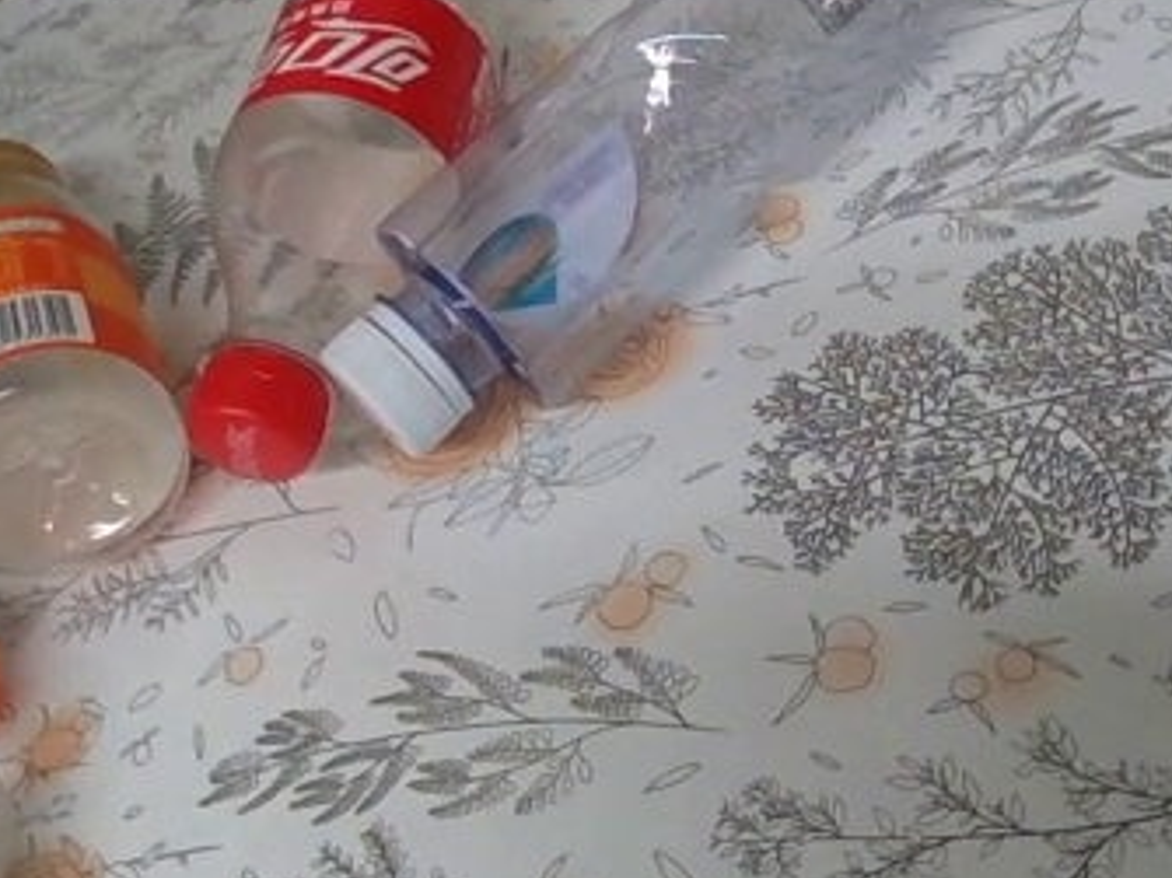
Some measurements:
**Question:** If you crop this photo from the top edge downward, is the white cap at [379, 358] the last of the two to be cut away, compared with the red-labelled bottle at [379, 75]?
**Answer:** Yes.

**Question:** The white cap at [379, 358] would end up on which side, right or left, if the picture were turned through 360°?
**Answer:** Left.

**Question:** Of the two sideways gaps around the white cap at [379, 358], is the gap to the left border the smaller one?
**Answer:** Yes.

